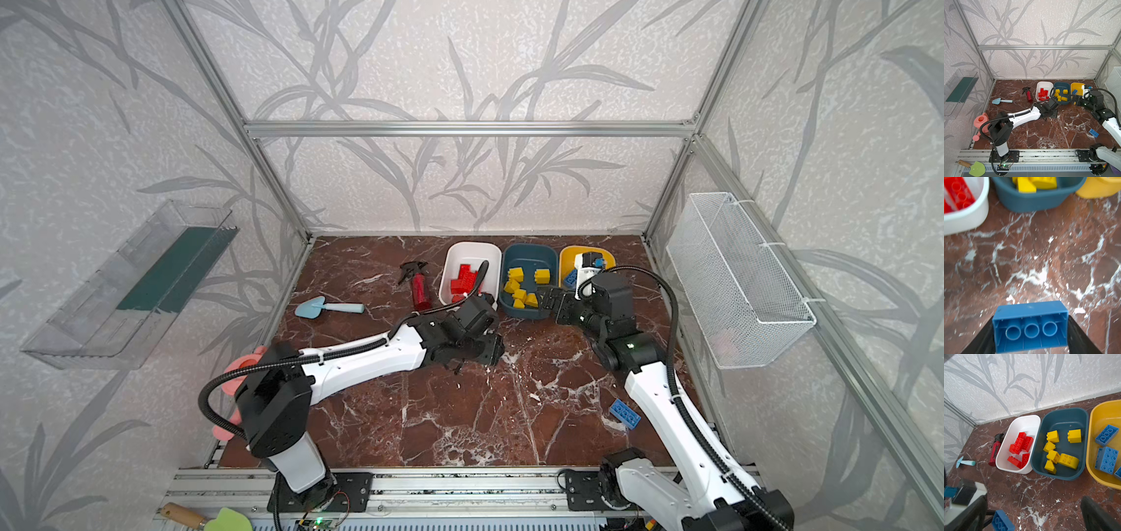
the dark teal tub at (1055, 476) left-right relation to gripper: right
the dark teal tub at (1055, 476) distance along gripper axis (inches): 5.6
